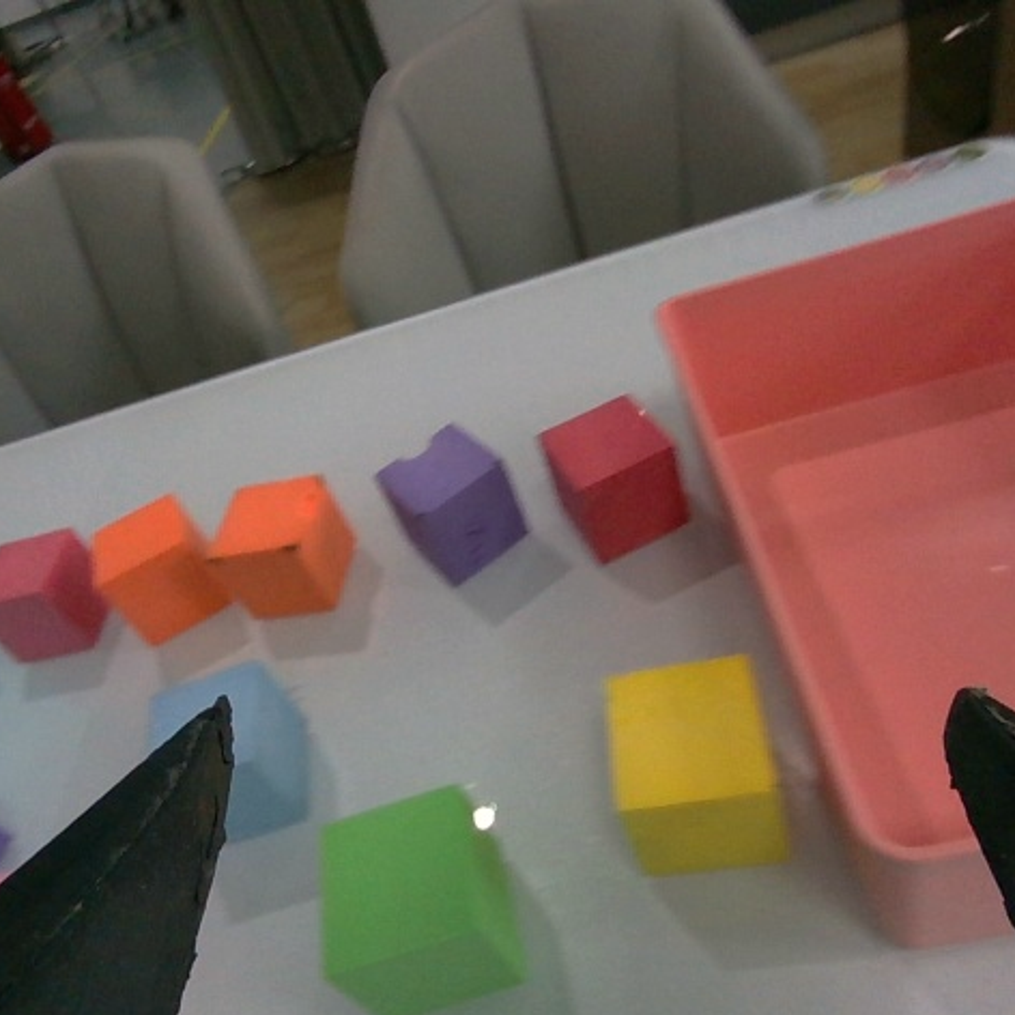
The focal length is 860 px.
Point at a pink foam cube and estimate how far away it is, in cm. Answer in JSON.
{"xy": [35, 601], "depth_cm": 54.7}
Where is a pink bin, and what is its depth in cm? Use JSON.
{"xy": [934, 407], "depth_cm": 50.3}
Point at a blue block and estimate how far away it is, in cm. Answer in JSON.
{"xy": [269, 796], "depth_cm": 41.4}
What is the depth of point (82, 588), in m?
0.58
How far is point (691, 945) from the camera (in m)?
0.34
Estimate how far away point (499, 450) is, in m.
0.60
